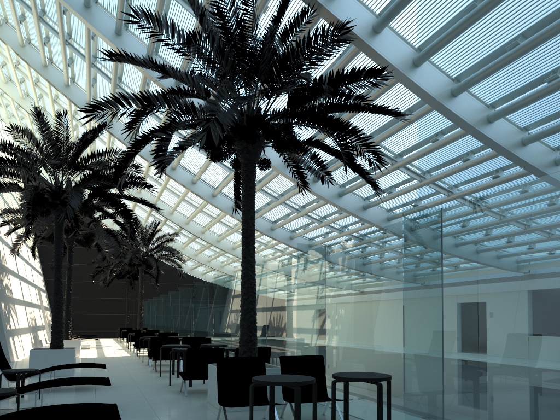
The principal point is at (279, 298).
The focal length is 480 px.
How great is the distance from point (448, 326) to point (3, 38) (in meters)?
19.4

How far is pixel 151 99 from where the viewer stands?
7516 mm

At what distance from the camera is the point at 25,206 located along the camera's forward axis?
10.7 metres

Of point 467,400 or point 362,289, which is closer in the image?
point 467,400

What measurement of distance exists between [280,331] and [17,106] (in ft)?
78.0

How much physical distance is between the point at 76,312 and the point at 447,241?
3417cm

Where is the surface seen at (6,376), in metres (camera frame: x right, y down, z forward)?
(-5.04, 1.43, 8.79)

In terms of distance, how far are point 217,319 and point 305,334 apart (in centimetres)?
568

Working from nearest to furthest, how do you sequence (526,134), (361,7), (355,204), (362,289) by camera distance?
(362,289) < (361,7) < (526,134) < (355,204)

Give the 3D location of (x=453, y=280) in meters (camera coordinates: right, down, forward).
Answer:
(1.85, -0.20, 5.09)

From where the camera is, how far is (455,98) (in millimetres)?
9057

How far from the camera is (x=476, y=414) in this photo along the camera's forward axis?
15.6ft

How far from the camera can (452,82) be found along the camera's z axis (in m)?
9.05

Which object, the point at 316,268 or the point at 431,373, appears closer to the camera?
the point at 431,373

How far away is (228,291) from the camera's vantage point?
1316 cm

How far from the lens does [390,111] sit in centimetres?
715

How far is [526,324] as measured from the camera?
4219 millimetres

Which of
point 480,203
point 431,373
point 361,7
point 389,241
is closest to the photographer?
point 480,203

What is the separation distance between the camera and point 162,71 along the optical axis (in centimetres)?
742

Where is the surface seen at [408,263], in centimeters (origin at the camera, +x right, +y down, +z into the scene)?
(137, -37, 509)

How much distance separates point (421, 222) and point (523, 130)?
20.6 feet

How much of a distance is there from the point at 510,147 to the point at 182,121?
6501mm
